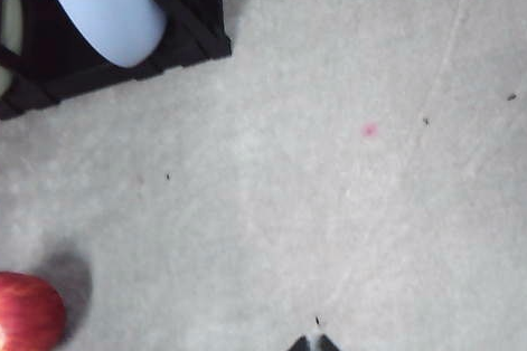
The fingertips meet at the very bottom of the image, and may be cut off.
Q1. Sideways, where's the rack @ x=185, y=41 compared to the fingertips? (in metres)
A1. Left 0.095 metres.

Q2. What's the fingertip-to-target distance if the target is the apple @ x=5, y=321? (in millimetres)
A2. 301 millimetres.

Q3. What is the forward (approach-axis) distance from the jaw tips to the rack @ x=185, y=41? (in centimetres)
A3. 28.6 centimetres.

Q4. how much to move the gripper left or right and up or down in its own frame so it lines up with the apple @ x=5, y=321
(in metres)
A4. Left 0.211 metres, down 0.098 metres.

